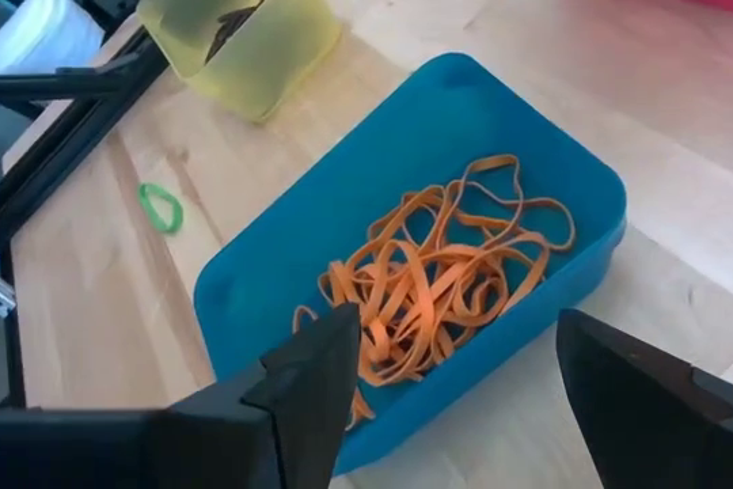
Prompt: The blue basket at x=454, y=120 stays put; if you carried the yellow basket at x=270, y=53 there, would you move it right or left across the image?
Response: right

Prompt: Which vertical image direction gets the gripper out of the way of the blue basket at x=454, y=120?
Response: down

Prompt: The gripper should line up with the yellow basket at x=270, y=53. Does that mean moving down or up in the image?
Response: up

